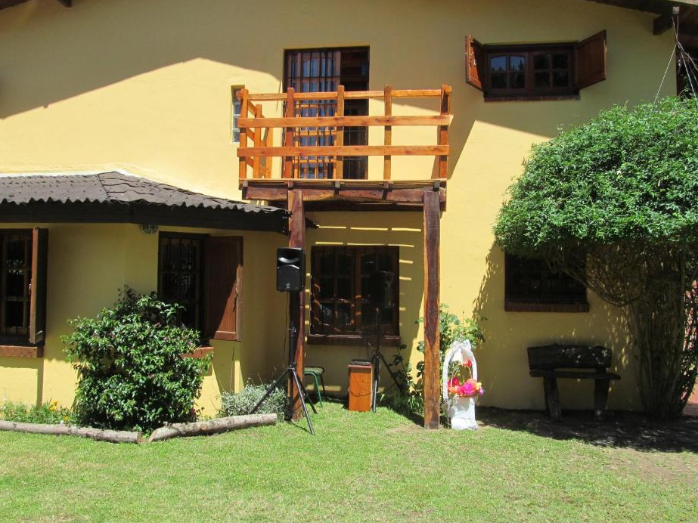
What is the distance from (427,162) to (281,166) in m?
2.21

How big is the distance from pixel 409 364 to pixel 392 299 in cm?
99

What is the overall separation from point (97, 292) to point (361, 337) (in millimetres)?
3762

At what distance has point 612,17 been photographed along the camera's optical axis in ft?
27.2

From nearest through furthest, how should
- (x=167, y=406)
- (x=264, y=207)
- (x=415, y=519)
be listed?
(x=415, y=519) → (x=167, y=406) → (x=264, y=207)

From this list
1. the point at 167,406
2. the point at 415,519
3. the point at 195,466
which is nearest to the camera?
the point at 415,519

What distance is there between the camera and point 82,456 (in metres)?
5.63

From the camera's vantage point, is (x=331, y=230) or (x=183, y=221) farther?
(x=331, y=230)

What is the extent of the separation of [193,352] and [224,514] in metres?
2.80

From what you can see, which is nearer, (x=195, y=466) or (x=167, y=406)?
(x=195, y=466)

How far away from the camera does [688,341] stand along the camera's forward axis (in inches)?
306

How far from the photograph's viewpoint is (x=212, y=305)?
7.74m

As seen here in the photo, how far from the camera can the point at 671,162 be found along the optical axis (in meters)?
5.90

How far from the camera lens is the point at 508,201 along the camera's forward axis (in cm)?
831

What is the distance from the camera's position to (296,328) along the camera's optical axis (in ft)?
23.4

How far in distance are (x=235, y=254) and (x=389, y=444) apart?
3197 mm

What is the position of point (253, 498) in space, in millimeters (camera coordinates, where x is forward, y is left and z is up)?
(4779, 799, -1987)

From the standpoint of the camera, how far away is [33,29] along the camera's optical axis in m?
9.07

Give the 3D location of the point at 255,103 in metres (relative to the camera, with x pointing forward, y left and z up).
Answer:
(8.67, 1.44, 2.44)

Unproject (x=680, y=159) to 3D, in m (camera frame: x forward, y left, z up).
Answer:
(5.88, -3.42, 1.05)

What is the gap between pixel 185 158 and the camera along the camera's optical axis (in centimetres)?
872

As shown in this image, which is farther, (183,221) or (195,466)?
(183,221)

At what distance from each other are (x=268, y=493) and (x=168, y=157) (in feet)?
18.7
